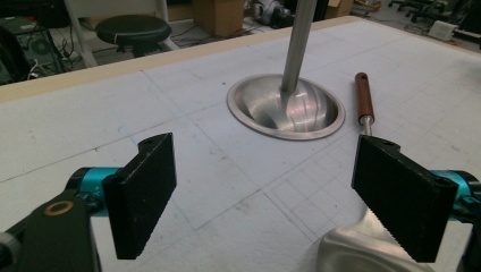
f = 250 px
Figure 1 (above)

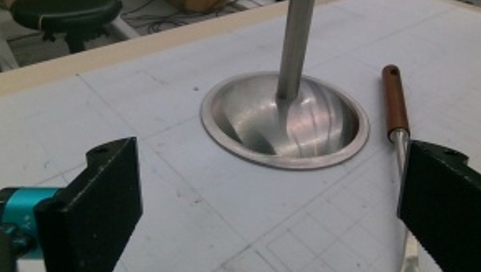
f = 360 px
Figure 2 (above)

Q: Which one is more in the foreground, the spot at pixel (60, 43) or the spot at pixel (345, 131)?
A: The spot at pixel (345, 131).
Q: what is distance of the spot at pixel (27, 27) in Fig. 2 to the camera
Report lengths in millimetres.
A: Its depth is about 1042mm.
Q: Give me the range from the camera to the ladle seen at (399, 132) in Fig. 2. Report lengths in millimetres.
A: That's 282mm.
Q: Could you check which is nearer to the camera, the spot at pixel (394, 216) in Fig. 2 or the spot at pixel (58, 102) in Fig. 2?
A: The spot at pixel (394, 216) in Fig. 2 sits closer.
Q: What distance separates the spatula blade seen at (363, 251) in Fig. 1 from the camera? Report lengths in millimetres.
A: Roughly 166mm from the viewpoint.
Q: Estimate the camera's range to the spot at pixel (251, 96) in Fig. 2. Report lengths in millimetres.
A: 330mm, roughly.
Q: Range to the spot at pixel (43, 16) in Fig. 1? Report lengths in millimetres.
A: Maybe 2057mm.
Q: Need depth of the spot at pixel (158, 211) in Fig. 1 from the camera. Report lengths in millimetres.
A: Approximately 86mm.
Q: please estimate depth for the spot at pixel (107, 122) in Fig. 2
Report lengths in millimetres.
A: 299mm from the camera.
